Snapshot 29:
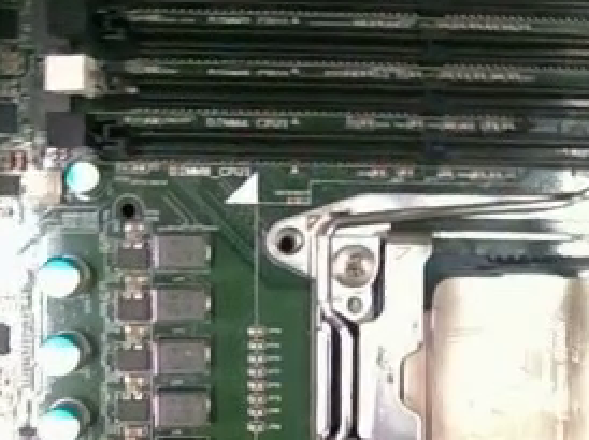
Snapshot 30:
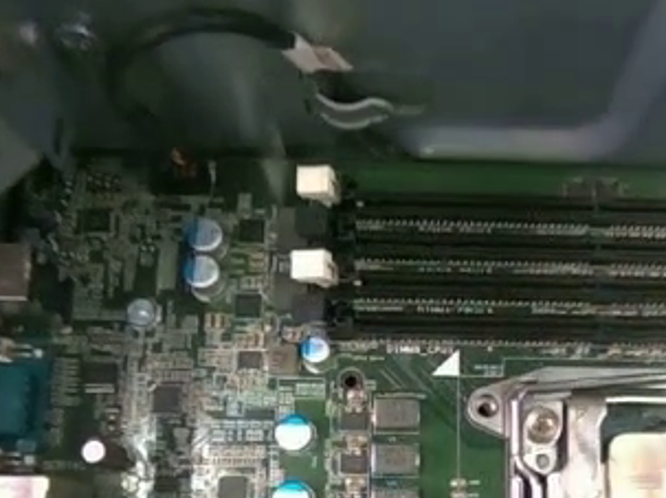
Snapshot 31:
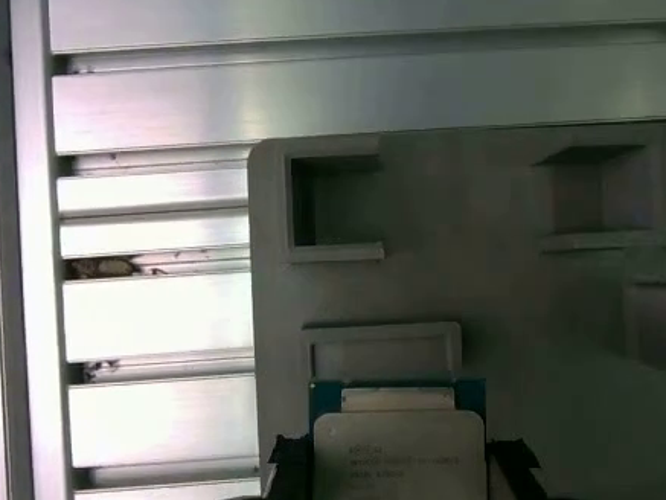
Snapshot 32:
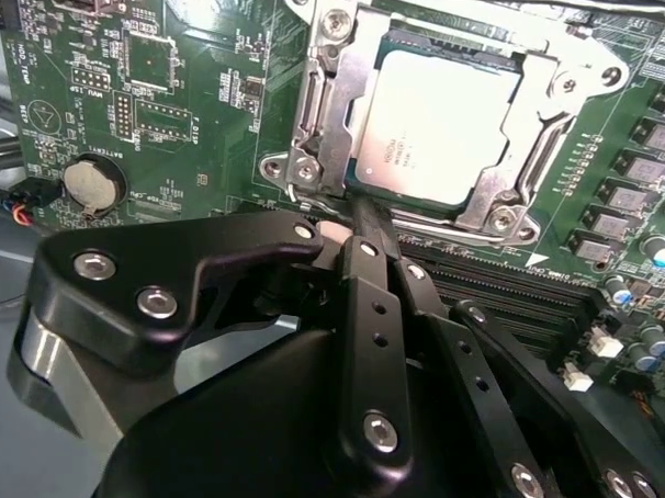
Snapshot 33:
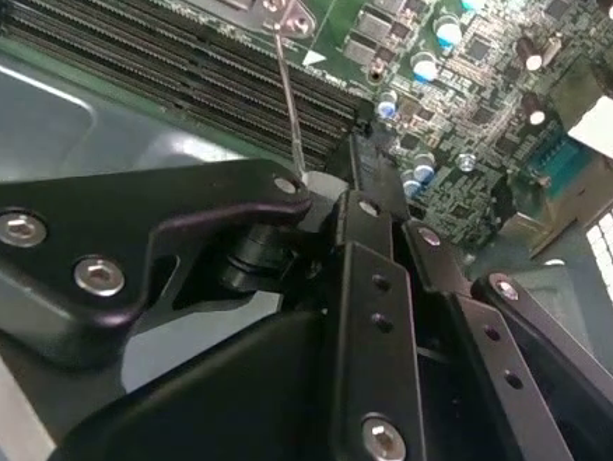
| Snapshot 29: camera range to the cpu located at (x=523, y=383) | 6.7 inches |
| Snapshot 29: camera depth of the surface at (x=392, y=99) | 7.0 inches |
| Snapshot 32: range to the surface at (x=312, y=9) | 5.0 inches |
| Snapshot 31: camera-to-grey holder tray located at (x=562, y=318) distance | 8.9 inches |
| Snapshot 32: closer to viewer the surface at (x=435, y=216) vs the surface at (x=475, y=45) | the surface at (x=475, y=45) |
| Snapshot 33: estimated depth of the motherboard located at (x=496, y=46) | 7.5 inches |
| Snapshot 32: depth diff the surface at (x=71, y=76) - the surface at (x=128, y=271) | 3.0 inches |
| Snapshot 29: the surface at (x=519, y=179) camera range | 7.1 inches |
